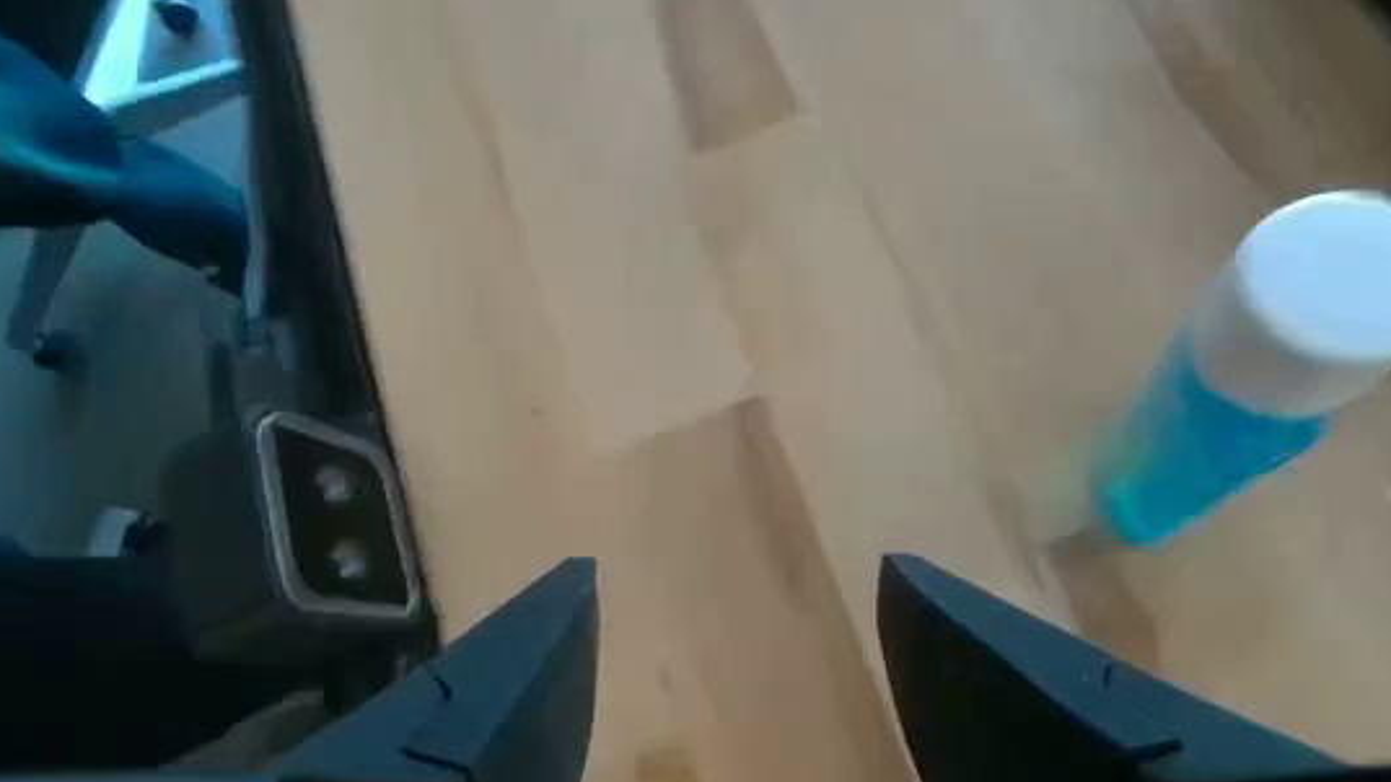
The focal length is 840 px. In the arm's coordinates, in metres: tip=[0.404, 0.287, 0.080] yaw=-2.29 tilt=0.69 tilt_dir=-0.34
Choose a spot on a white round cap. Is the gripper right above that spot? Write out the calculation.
White round cap: pixel (1337, 296)
Where the gripper would land: (830, 622)
Error right in the picture ~ 0.069 m
Error up in the picture ~ 0.029 m
Picture right, in the arm's axes = (cos(yaw), sin(yaw)) = (cos(-2.29), sin(-2.29)) = (-0.659, -0.752)
Picture up, in the arm's axes = (-sin(yaw), cos(yaw)) = (0.752, -0.659)
Move = error right * picture right + error up * picture up = 0.069 * (-0.659, -0.752) + 0.029 * (0.752, -0.659) = (-0.024, -0.071) m
New position = tip + move = (0.404, 0.287) + (-0.024, -0.071) = (0.380, 0.216) m
Length of the move = sqrt((-0.024)**2 + (-0.071)**2) = 0.075 m
Lined up (within 0.02 m)? 0.075 >= 0.02, so no
